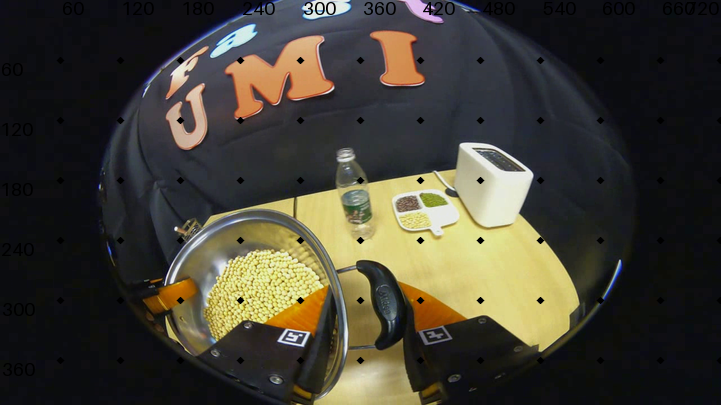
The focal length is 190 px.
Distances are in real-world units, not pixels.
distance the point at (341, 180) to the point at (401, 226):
17.5 cm
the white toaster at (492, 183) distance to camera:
27.4 cm
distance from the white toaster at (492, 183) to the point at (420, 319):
31.8 cm
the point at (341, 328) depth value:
8.4 cm
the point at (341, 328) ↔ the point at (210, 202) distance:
84.3 cm
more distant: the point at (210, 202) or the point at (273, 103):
the point at (210, 202)
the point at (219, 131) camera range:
41.3 cm
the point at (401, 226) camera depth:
38.5 cm
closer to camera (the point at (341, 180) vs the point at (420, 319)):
the point at (420, 319)
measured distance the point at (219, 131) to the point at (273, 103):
22.0 cm
